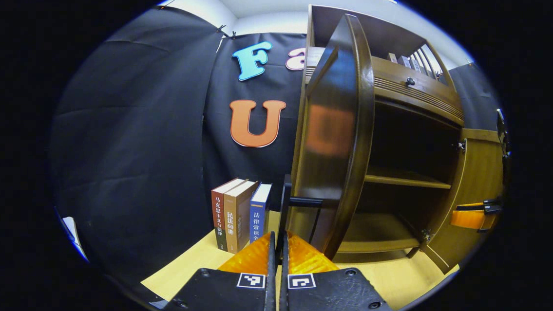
Give me the depth of the pale wooden floor at (x=187, y=265). (Unit: inches) A rough figure will do. Tell me briefly. -> Measured from the camera, the pale wooden floor at (x=187, y=265) is 11 in away.
Give me the depth of point (x=306, y=66). (Unit: inches) A rough figure will do. Tell me briefly. -> Measured from the camera, point (x=306, y=66) is 12 in away.
Give me the depth of point (x=182, y=221). (Unit: inches) A rough figure will do. Tell me briefly. -> Measured from the camera, point (x=182, y=221) is 25 in away.
